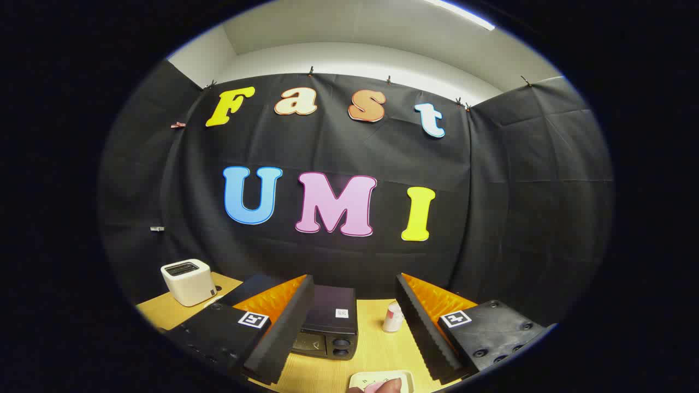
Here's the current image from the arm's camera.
**Question:** At what distance from the camera does the surface at (319, 99) appear, in millimetres?
**Answer:** 822 mm

**Question:** Estimate the real-world distance between the small white cup seen at (392, 317) and the black toaster oven seen at (329, 322). Measure in millimetres.
**Answer:** 231 mm

**Question:** How far back is the small white cup seen at (392, 317) relative to the black toaster oven seen at (329, 322), as seen by the camera, in millimetres?
**Answer:** 123 mm

**Question:** What is the distance between the camera and the surface at (384, 208), in millimetres?
**Answer:** 850 mm

**Question:** What depth would a depth sensor at the camera report for the surface at (485, 280), in millimetres?
**Answer:** 719 mm

**Question:** Estimate the camera's range to the surface at (377, 193). Measure in millimetres.
**Answer:** 849 mm

**Question:** What's the depth to the surface at (487, 239), in millimetres?
**Answer:** 785 mm

